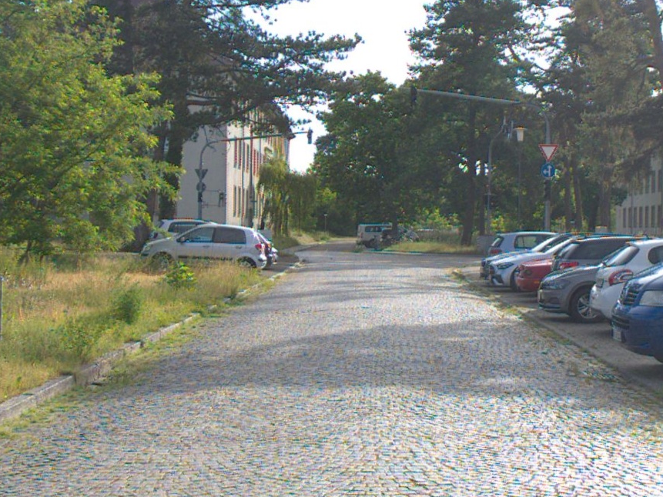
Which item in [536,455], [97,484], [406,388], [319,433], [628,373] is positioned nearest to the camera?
[97,484]

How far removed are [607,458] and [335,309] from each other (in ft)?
49.0

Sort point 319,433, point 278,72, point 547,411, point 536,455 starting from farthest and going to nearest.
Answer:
point 278,72, point 547,411, point 319,433, point 536,455

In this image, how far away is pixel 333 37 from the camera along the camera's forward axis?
58814 mm

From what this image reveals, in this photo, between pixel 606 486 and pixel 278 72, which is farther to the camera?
pixel 278 72

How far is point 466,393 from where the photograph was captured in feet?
39.0

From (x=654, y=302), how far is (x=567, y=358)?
182 centimetres

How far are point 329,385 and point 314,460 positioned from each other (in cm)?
390

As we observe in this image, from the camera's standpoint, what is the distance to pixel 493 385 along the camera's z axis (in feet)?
41.5

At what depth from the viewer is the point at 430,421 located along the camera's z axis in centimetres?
1012

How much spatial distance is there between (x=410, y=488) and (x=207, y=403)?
4014 millimetres

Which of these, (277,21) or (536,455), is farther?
(277,21)

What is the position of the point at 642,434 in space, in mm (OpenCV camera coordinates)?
(2486, 1417, 9907)

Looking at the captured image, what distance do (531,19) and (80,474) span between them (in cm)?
7137

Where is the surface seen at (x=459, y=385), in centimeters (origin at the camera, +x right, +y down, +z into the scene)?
(129, 131, 1254)

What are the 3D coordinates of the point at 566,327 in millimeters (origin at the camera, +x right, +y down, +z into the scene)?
(3929, 1257, 20739)

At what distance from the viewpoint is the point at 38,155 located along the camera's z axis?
33635 millimetres

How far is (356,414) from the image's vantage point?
411 inches

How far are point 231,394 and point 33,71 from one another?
23.5 m

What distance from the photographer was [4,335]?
14098 mm

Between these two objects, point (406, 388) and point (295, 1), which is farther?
point (295, 1)

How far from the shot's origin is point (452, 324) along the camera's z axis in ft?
67.1

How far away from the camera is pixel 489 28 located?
75.7m
